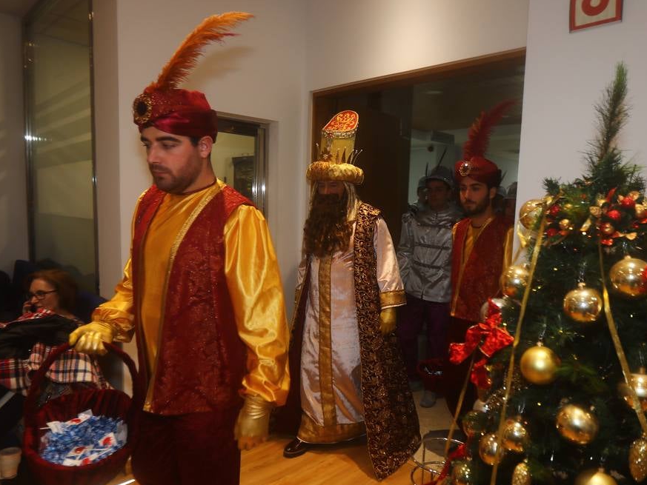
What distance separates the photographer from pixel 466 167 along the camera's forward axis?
109 inches

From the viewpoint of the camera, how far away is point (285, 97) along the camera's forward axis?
11.8 ft

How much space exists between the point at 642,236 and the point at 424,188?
260 cm

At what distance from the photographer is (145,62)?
2.87 m

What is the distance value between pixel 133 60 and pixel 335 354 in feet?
6.76

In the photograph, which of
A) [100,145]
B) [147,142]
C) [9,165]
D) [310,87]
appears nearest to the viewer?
[147,142]

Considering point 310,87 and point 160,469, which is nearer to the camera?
point 160,469

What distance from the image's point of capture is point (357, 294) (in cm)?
255

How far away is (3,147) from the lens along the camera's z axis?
4.47 meters

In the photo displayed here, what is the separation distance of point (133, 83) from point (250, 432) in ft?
7.48

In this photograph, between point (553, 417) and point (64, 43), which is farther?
point (64, 43)

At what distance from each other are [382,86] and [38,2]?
10.0 feet

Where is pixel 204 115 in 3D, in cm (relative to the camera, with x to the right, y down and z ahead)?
(-37, -40, 152)

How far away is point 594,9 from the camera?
1.72m

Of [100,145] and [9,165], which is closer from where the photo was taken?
[100,145]

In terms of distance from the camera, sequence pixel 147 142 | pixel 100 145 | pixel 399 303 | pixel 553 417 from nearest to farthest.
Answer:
pixel 553 417 → pixel 147 142 → pixel 399 303 → pixel 100 145

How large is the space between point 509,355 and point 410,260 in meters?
2.41

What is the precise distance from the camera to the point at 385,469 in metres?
2.41

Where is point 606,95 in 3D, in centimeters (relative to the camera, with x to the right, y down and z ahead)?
(103, -53, 166)

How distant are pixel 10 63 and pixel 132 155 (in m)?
2.62

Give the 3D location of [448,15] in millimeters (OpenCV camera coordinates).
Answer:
(735, -1308, 2736)

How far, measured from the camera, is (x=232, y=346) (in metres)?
1.46

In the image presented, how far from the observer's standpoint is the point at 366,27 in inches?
127
